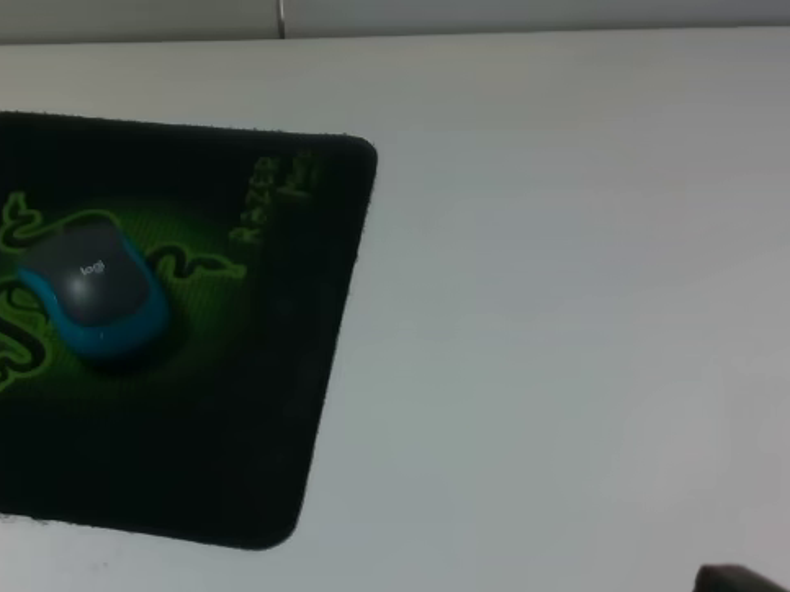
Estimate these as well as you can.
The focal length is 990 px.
How wide is the mouse seen at (x=105, y=301), so I know how far to open the claw (cm)? Digits only.
Answer:
5.3
Estimate depth: the mouse seen at (x=105, y=301). Answer in cm. Digits only.
Answer:
46.4
